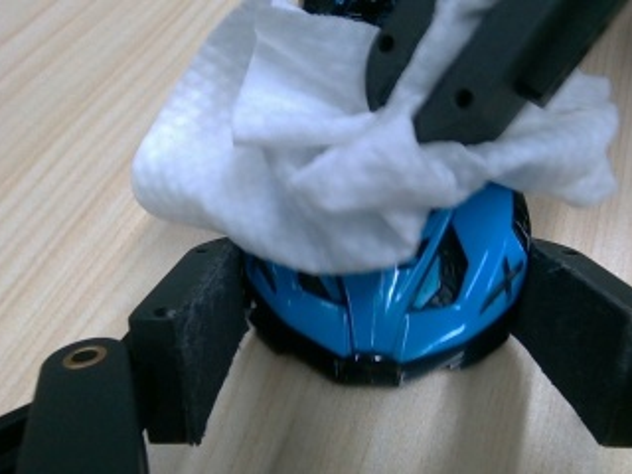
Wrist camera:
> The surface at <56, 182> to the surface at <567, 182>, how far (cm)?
14.6 centimeters
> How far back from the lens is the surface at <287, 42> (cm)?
8.7 centimeters
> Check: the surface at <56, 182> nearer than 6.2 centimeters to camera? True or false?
False
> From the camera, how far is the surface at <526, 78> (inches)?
3.0 inches
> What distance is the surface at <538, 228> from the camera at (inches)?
4.8 inches
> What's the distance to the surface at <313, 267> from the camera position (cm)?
8.9 centimeters
